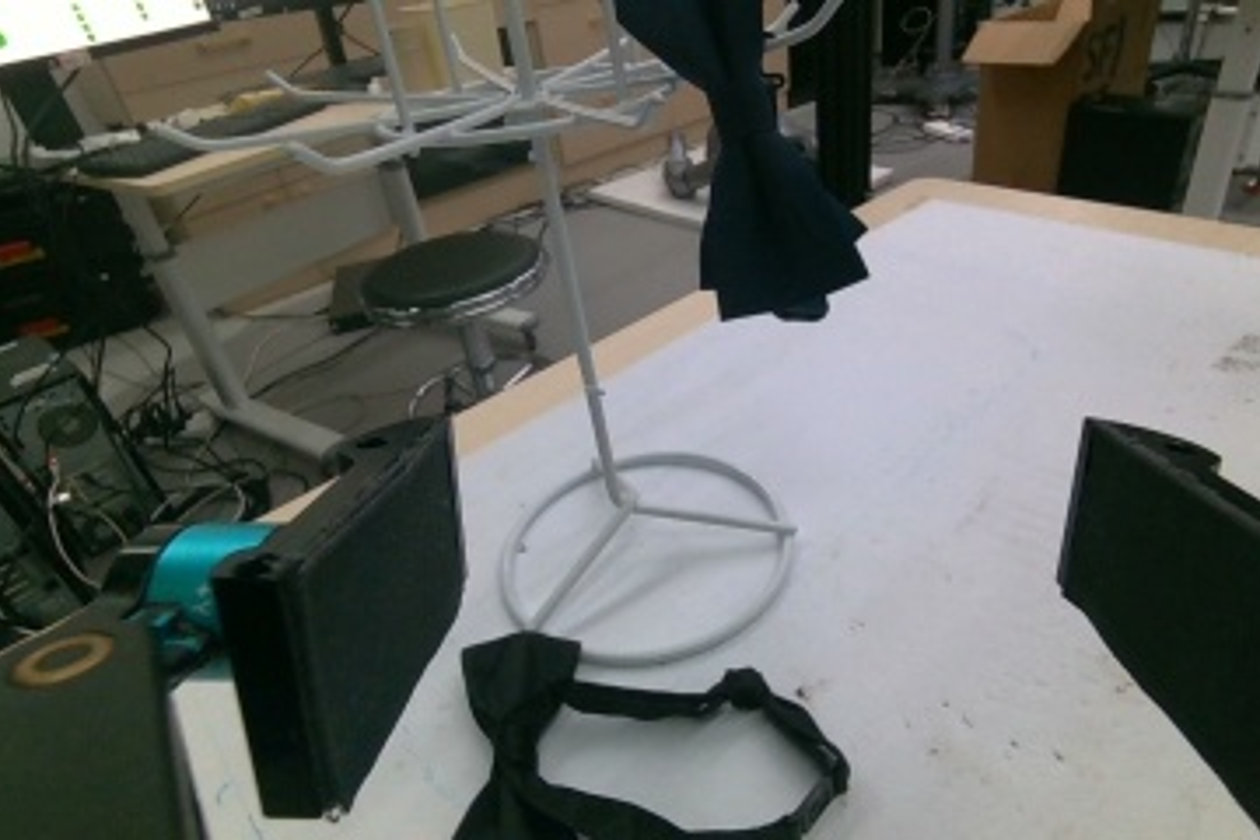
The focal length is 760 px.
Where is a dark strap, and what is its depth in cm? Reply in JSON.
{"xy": [523, 687], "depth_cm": 28.6}
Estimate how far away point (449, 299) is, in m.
1.213
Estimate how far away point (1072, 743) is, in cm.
25.8
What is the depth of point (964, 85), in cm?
332.5
